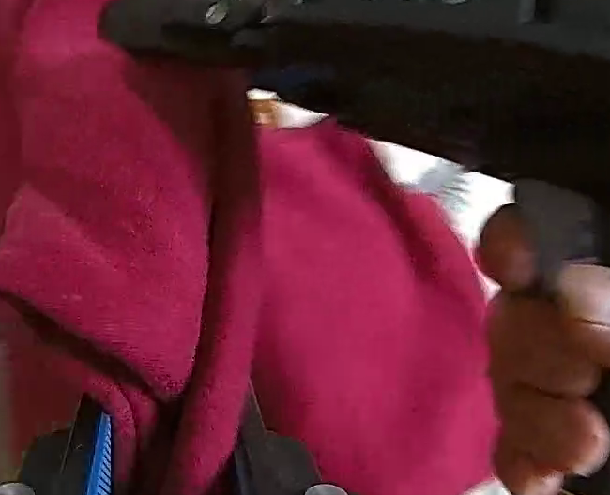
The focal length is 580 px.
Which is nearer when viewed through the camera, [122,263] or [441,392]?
[122,263]

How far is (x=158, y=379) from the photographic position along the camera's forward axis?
0.323ft

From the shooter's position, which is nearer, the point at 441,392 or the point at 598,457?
the point at 598,457

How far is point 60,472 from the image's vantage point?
80 millimetres

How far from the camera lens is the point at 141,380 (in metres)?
0.099

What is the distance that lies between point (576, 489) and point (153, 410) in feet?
0.334

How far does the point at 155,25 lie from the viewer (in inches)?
4.74

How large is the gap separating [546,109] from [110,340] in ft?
0.282

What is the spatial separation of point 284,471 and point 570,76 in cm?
7.8

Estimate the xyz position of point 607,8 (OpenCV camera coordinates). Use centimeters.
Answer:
(4.9, -3.6, 7.5)

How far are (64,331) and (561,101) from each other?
0.314 ft

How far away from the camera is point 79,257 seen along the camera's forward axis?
0.327ft

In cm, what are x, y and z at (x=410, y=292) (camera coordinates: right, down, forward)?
(6.3, 2.6, 33.8)

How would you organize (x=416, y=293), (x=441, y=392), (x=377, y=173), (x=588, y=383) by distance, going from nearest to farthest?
(x=588, y=383) < (x=441, y=392) < (x=416, y=293) < (x=377, y=173)

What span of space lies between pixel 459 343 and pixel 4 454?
0.830 ft

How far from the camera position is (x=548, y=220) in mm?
119

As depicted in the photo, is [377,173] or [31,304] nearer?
[31,304]

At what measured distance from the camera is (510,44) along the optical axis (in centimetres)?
8.1

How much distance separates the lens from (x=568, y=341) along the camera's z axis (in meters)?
0.116

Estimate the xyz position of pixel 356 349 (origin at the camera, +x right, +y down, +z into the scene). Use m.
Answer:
(0.026, 0.049, 0.283)

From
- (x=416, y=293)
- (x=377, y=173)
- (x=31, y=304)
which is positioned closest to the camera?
(x=31, y=304)

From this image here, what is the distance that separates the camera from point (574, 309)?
0.112 metres
